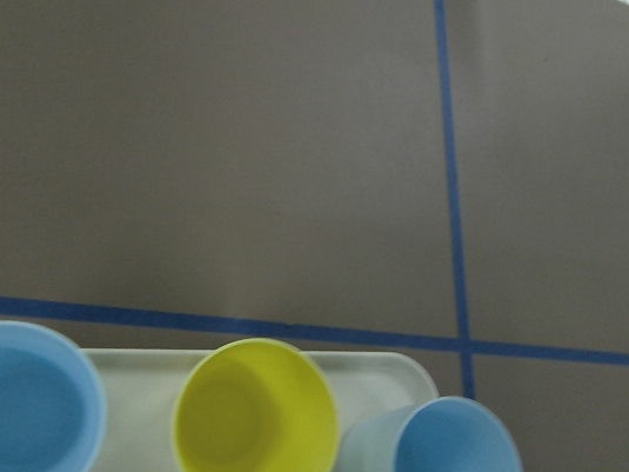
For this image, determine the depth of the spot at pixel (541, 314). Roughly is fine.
Depth: 36 cm.
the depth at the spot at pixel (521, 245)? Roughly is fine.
It's about 37 cm away.
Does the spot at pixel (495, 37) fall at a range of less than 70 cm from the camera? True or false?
true
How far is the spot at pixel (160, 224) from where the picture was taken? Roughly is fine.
It's roughly 30 cm from the lens.
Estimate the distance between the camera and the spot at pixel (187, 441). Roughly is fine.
28 cm, roughly.
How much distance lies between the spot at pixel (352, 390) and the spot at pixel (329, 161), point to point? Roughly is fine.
Straight line: 14 cm.
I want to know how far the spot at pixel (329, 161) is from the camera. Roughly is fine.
34 cm, roughly.
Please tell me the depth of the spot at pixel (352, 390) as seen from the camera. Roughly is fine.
That's 30 cm.
